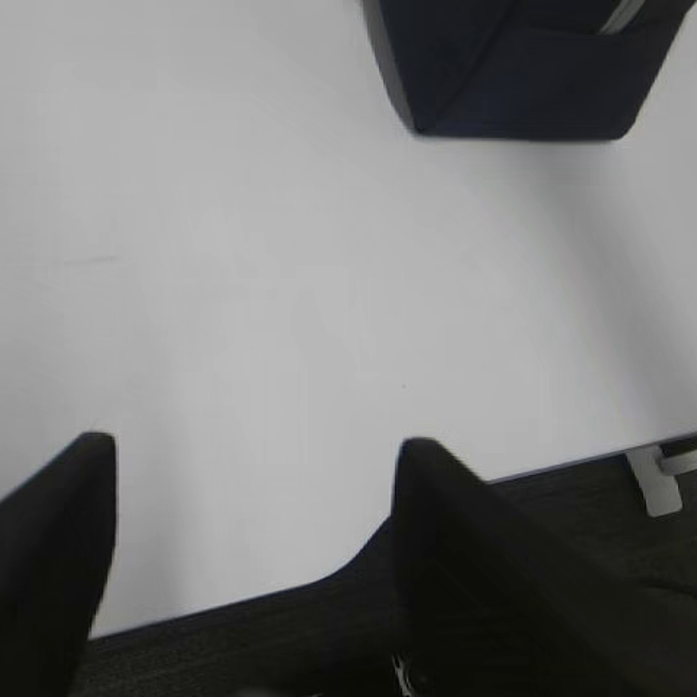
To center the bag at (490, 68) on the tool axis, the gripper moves 12.2 cm right and 6.2 cm up.
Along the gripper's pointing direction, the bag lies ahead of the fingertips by 30.2 cm.
